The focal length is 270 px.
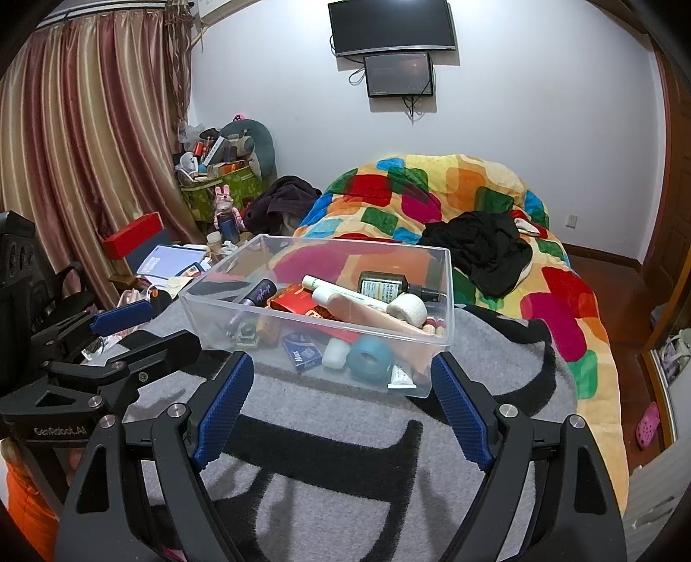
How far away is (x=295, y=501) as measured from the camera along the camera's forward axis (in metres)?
0.137

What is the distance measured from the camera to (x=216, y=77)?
4.781ft

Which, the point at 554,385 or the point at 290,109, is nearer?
the point at 554,385

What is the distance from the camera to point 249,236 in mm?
1171

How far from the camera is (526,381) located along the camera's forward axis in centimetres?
19.9

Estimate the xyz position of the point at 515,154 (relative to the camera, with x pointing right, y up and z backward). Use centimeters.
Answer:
(110.0, 82.9, -125.1)

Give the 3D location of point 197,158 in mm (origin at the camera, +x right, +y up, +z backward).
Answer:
(-1077, 979, -1648)

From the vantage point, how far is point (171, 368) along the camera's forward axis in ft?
0.363

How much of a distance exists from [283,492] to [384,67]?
176.0cm

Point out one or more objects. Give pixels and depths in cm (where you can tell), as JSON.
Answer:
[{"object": "red box", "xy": [298, 303], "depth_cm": 29.8}, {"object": "teal tape roll", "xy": [369, 352], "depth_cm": 19.6}, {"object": "colourful quilt", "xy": [454, 182], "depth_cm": 76.6}, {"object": "black garment", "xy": [484, 251], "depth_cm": 58.8}, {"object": "clear plastic bin", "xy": [449, 303]}, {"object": "dark green bottle", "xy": [382, 288], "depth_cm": 29.7}]

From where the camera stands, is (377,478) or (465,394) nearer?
(465,394)

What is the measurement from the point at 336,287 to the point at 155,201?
5.952ft

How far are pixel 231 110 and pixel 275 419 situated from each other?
2193 millimetres

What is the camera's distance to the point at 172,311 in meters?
0.344

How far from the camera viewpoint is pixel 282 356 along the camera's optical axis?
0.236 m

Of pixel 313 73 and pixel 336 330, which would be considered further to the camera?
pixel 313 73

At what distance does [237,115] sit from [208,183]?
635 mm

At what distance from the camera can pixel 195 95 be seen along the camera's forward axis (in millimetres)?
1576
